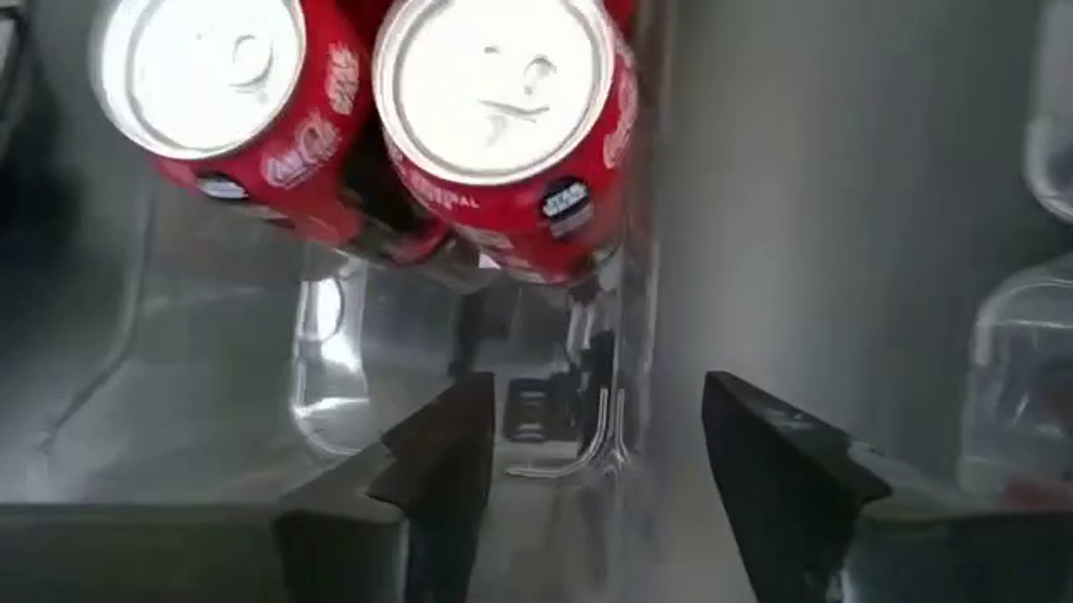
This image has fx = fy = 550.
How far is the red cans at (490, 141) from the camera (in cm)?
12.8
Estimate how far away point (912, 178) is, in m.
0.231
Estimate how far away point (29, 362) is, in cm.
27.3
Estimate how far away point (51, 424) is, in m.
0.268
